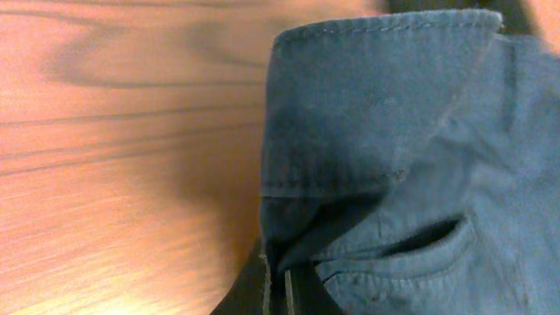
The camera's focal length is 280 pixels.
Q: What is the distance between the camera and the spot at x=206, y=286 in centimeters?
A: Roughly 19.1 cm from the viewpoint.
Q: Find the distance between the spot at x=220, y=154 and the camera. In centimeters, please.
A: I'd estimate 21.3 cm.
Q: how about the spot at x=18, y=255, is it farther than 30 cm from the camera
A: no
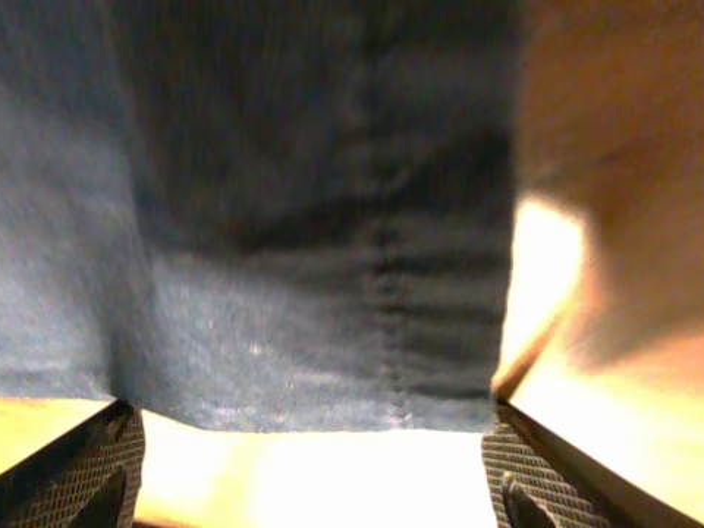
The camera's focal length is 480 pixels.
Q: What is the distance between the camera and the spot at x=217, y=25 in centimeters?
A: Roughly 5.2 cm from the viewpoint.
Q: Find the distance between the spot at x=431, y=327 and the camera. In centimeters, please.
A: I'd estimate 7.7 cm.
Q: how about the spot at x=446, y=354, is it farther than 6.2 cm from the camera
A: yes
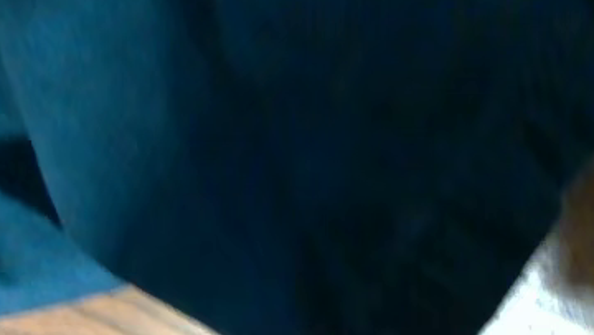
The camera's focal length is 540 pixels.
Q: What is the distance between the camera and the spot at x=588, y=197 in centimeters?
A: Roughly 10.5 cm from the viewpoint.
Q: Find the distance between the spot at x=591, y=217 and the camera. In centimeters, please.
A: I'd estimate 10.6 cm.
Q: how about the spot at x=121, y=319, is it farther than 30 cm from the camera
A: no
